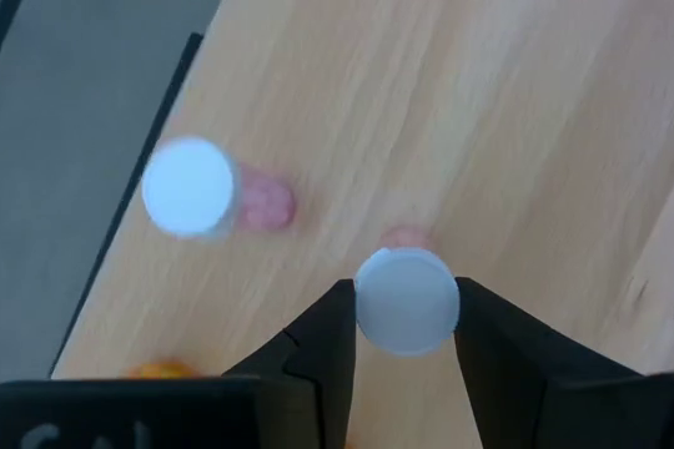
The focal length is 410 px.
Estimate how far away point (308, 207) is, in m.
0.162
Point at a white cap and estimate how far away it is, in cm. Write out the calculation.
Pixel: (406, 286)
Edge pixels: (406, 248), (406, 356)
Span in the image = 356 − 248 = 108 px
Physical span ≈ 2.6 cm
Depth = focal length × physical span / span in the image = 410 × 2.6 / 108 = 9.9 cm
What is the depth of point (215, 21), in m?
0.167
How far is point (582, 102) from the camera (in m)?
0.151
